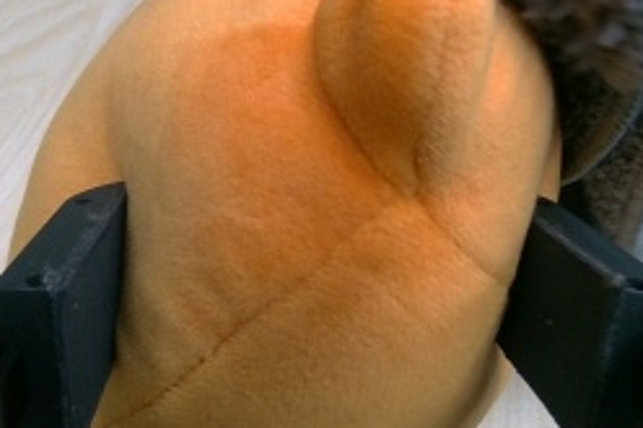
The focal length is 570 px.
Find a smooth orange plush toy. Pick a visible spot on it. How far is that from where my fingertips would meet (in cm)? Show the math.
Where the fingertips would meet: at (302, 221), depth ≈ 11.4 cm
Smooth orange plush toy: at (312, 107), depth ≈ 7.2 cm
Ahead = object depth - fingertip depth = 7.2 - 11.4 = -4.2 cm
Right of the fingertips ≈ -0.2 cm
Down from the fingertips ≈ -1.7 cm
Total distance = √(ahead² + right² + down²) = √((-4.2)² + (-0.2)² + (-1.7)²) = 4.5 cm
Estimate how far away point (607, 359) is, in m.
0.066
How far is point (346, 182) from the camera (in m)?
0.070
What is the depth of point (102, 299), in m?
0.079
